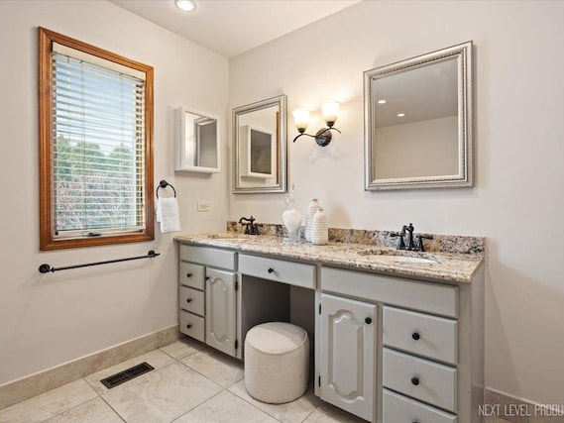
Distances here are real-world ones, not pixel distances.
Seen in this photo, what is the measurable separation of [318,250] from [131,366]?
1.61 m

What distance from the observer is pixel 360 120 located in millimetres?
2239

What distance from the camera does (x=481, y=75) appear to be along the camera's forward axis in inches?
70.6

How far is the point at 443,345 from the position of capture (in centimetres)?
134

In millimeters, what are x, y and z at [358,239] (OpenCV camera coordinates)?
(548, 200, 2243)

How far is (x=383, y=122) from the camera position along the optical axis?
83.4 inches

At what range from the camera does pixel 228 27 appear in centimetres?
257

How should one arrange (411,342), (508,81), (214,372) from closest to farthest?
1. (411,342)
2. (508,81)
3. (214,372)

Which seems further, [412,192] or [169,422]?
[412,192]

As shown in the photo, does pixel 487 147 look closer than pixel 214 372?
Yes

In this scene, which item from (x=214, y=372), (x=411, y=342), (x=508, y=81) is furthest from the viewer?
(x=214, y=372)

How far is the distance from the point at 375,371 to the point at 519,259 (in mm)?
991

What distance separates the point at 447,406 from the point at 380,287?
21.6 inches

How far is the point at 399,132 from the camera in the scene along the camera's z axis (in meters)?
2.05

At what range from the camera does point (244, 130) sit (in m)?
2.94

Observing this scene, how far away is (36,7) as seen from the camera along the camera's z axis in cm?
189

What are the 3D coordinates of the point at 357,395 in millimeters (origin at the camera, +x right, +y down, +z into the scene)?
(387, 948, 1604)

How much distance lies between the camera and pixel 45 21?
75.7 inches

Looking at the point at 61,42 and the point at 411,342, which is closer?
the point at 411,342

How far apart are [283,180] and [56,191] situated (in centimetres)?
162

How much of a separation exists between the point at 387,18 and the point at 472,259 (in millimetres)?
1653

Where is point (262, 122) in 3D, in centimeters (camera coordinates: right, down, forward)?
(-18, -81, 281)

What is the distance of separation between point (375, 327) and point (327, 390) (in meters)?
0.50
